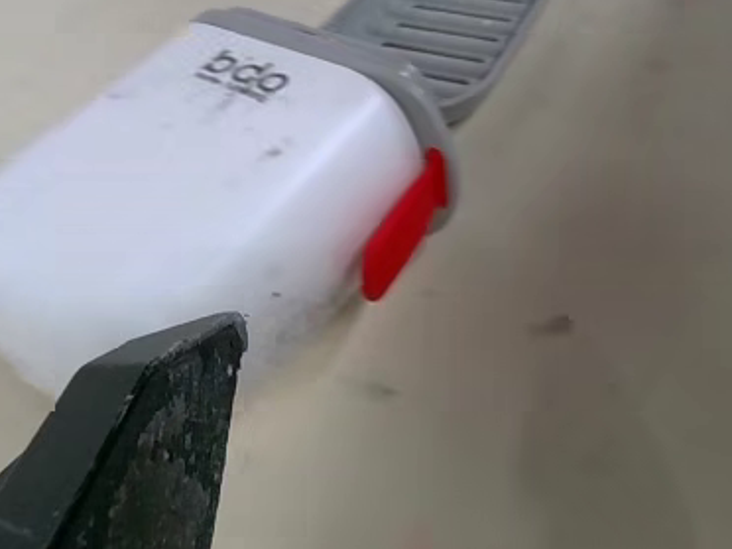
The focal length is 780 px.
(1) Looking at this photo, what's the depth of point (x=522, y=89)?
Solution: approx. 0.196 m
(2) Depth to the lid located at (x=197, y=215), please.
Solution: approx. 0.131 m
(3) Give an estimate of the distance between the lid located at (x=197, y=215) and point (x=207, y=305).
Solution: approx. 0.016 m
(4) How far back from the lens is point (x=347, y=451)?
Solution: approx. 0.133 m
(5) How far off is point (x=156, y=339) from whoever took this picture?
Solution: approx. 0.091 m
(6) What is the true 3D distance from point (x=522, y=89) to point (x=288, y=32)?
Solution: approx. 0.066 m
